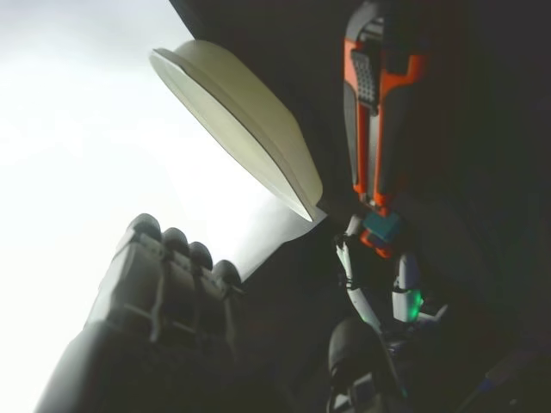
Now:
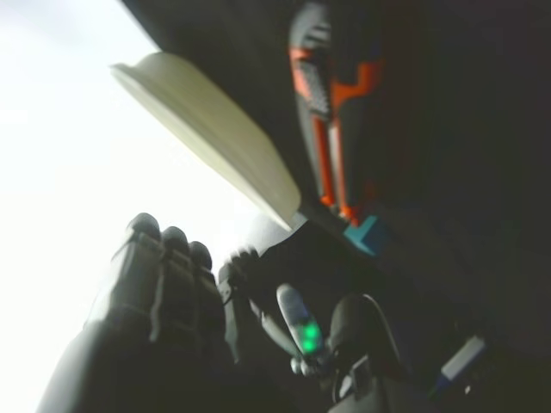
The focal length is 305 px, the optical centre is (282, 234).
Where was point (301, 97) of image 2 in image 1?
[350, 86]
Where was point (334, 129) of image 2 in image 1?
[377, 117]
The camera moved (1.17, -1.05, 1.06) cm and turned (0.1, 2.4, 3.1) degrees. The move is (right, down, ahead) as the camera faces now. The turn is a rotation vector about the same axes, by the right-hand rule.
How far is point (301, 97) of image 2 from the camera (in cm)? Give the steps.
In image 1: (350, 86)
Lens distortion: small
With the camera's turn undone = (350, 86) rotated by (-0.1, -2.4, -3.1) degrees = (329, 85)
Disparity in x = 329 − 301 = 28 px
Pixels from centre = 329 − 282 = 47 px
Depth = (focal length × move right − pixels from centre × move ahead) / disparity = (305 × 1.17 − 47 × 1.06) / 28 = (356.85 − 49.82) / 28 = 307.03 / 28 = 11.0 cm
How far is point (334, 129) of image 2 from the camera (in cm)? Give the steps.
In image 1: (377, 117)
Lens distortion: small
With the camera's turn undone = (377, 117) rotated by (-0.1, -2.4, -3.1) degrees = (357, 114)
Disparity in x = 357 − 334 = 23 px
Pixels from centre = 357 − 282 = 75 px
Depth = (focal length × move right − pixels from centre × move ahead) / disparity = (305 × 1.17 − 75 × 1.06) / 23 = (356.85 − 79.5) / 23 = 277.35 / 23 = 12.1 cm
